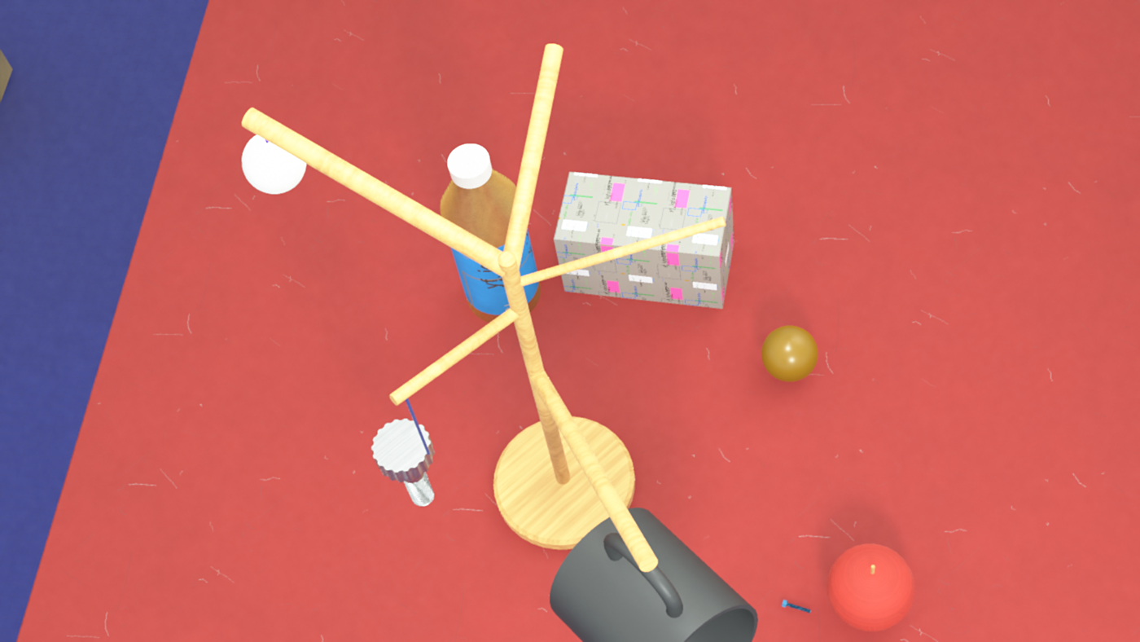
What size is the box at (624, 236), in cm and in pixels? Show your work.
Actual size ≈ 13.6 cm
Opposite edges: (556, 229), (732, 248)
Size in pixels = √((732 - 556)² + (248 - 229)²) = 177 px
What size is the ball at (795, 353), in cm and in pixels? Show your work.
Actual size ≈ 4.2 cm
Opposite edges: (761, 353), (817, 353)
Size in pixels = 817 - 761 = 56 px
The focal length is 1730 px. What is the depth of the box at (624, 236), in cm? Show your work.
Distance = focal length · actual size / size in pixels = 1730 · 13.6 / 177 = 132.9 cm
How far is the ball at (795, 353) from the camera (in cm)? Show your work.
Distance = focal length · actual size / size in pixels = 1730 · 4.2 / 56 = 129.8 cm
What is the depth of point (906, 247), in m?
1.373
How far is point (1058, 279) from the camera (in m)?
1.343
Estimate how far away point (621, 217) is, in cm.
132.1
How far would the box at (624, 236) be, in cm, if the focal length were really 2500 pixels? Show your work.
Distance = focal length · actual size / size in pixels = 2500 · 13.6 / 177 = 192.1 cm
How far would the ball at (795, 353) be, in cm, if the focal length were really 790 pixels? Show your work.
Distance = focal length · actual size / size in pixels = 790 · 4.2 / 56 = 59.2 cm
